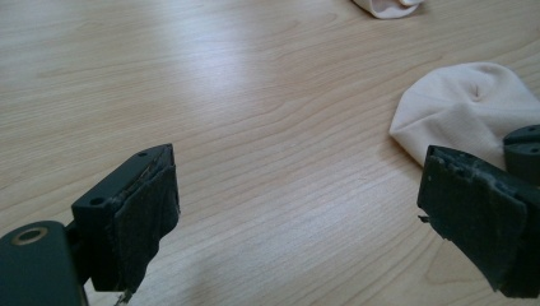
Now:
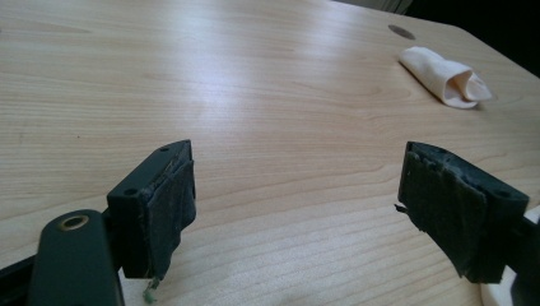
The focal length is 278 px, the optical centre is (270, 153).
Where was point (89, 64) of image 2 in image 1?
out of view
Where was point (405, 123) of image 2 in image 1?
[321, 51]
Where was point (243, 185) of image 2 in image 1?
[125, 157]
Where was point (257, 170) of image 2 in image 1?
[141, 139]
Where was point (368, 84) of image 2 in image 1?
[285, 20]
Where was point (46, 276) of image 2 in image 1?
on the gripper
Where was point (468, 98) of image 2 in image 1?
[405, 4]
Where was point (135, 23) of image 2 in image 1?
[29, 23]
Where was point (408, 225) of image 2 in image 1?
[297, 157]
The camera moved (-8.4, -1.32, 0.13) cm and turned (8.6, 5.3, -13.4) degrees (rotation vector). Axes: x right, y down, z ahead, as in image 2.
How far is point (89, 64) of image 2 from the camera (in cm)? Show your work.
Same point in image 1: out of view, so can't triangulate
Depth by eye ≈ 17.8 cm
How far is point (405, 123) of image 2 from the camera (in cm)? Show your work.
Same point in image 1: (321, 51)
Lens distortion: small
With the camera's turn undone = (321, 51) rotated by (-8.6, -5.3, 13.4) degrees = (310, 108)
Parallax in x = 310 - 405 = -95 px
Pixels from centre = 310 - 270 = 40 px
Depth = (focal length × move right - pixels from centre × move ahead) / parallax = (278 × (-8.4) - 40 × 0.13) / (-95) = (-2335.2 - 5.2) / (-95) = -2340.4 / (-95) = 24.6 cm
